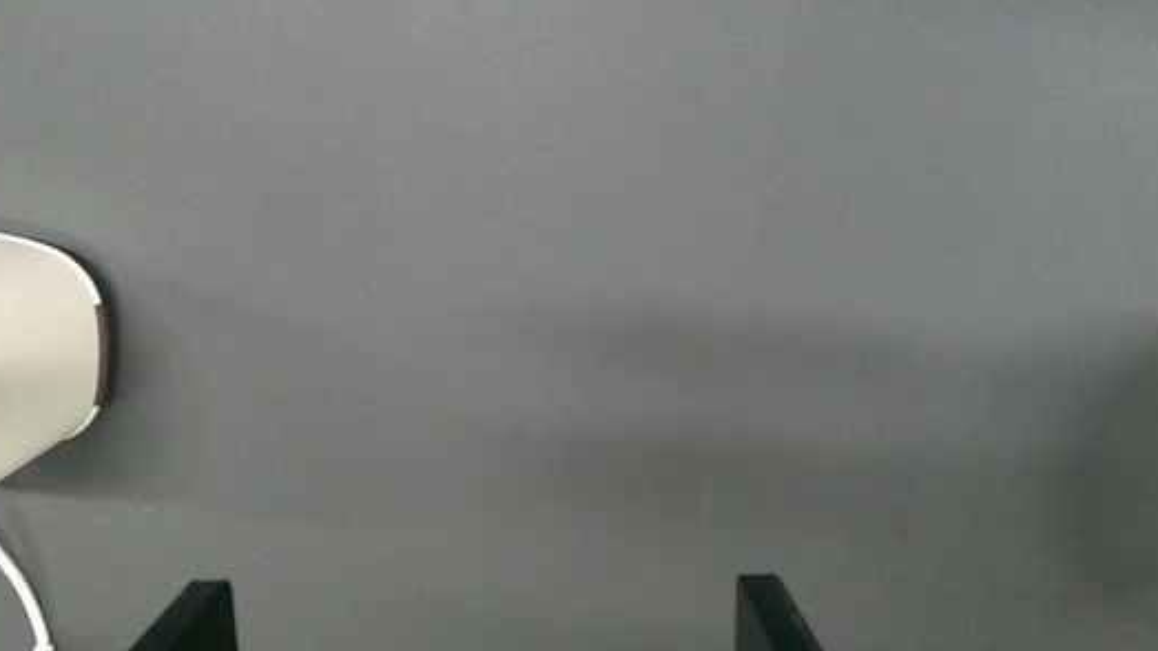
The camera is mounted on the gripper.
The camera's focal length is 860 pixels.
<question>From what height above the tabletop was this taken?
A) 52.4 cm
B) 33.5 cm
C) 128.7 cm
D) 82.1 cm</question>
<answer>A) 52.4 cm</answer>
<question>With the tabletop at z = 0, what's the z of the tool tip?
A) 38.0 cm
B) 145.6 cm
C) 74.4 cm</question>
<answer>A) 38.0 cm</answer>
